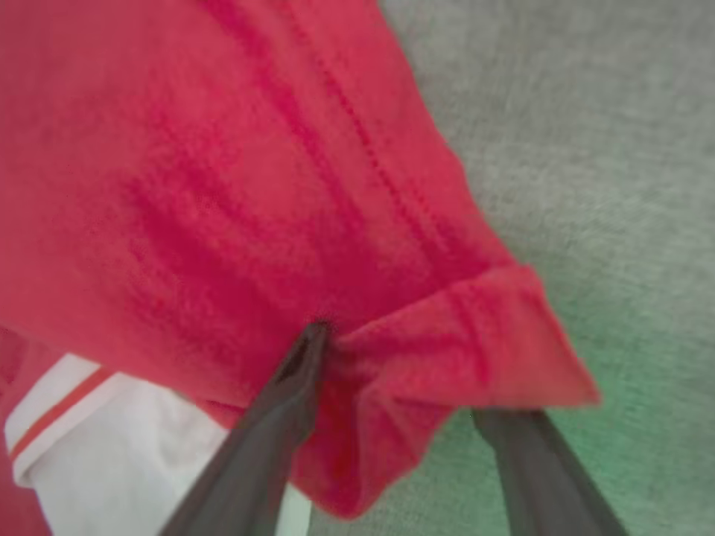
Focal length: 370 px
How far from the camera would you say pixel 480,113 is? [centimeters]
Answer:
8.5cm.
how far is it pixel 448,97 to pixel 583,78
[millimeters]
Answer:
31mm.
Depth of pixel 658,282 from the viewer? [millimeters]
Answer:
82mm.
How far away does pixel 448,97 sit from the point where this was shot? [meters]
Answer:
0.087m.
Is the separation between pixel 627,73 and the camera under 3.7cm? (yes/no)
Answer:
No.
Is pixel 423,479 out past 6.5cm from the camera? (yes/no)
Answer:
Yes.
